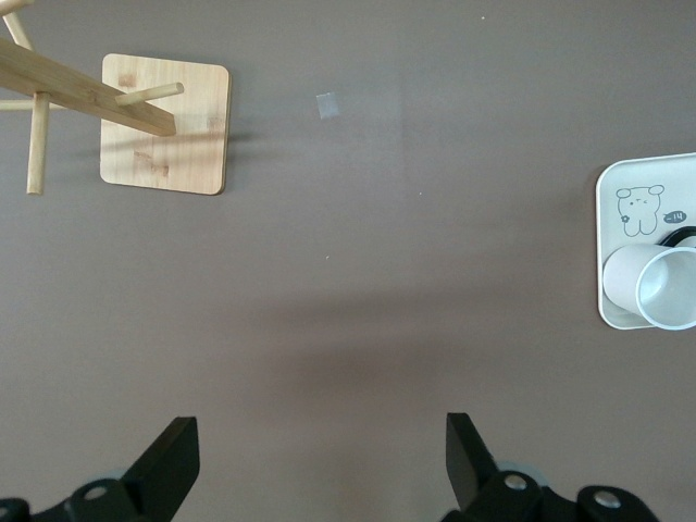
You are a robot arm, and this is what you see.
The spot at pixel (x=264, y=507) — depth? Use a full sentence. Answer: The distance from the camera to the spot at pixel (x=264, y=507) comes out to 61.7 cm.
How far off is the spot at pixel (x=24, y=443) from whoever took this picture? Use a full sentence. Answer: Along the camera's viewing axis, the spot at pixel (x=24, y=443) is 61.5 cm out.
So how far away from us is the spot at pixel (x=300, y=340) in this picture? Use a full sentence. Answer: The spot at pixel (x=300, y=340) sits 57.8 cm from the camera.
